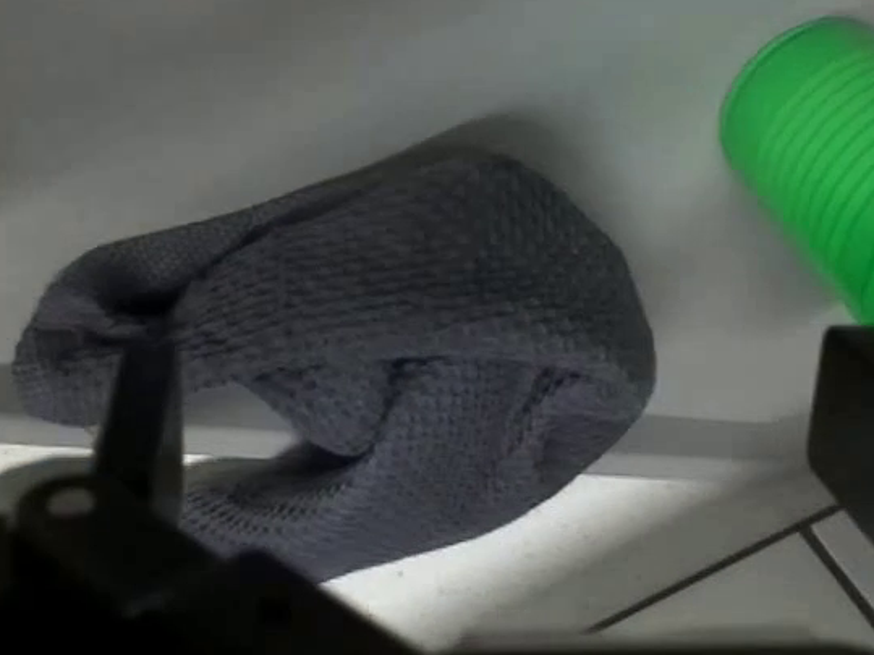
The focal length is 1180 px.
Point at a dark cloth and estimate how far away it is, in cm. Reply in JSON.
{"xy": [405, 298], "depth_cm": 31.3}
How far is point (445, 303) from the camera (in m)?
0.312
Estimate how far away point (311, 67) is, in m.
0.333
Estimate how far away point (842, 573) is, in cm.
51.7
